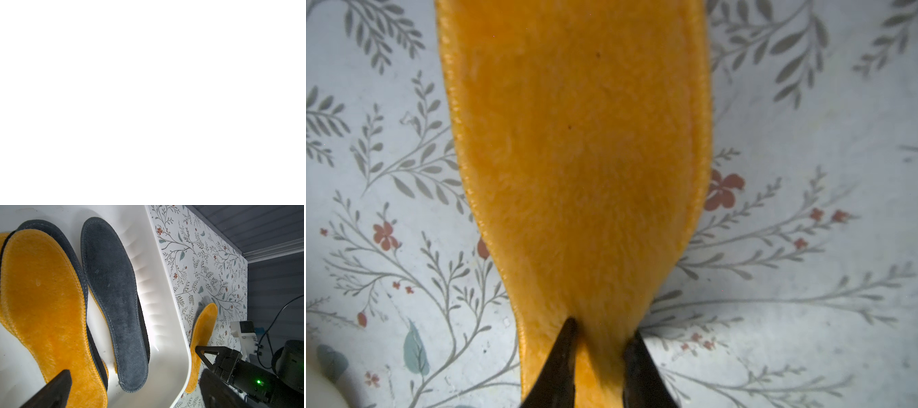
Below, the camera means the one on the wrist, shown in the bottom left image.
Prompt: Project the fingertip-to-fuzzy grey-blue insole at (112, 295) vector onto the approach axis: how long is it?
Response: 12.0 cm

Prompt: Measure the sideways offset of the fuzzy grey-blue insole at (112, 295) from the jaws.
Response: left 3.4 cm

